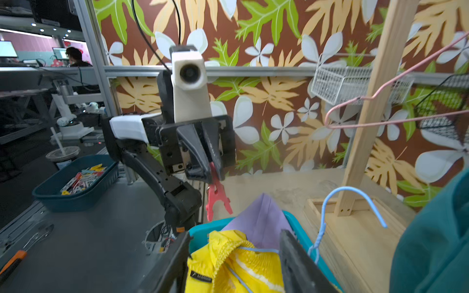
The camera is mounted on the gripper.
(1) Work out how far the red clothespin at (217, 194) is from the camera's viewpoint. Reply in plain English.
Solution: The red clothespin at (217, 194) sits 17 cm from the camera.
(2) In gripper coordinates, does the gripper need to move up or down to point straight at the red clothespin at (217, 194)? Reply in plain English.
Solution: To aim directly at the red clothespin at (217, 194), the end effector must shift, in its own frame, down.
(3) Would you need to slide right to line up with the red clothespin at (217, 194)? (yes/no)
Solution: No
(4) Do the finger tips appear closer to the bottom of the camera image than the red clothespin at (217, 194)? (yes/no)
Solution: Yes.
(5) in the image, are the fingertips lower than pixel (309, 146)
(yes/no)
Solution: Yes.
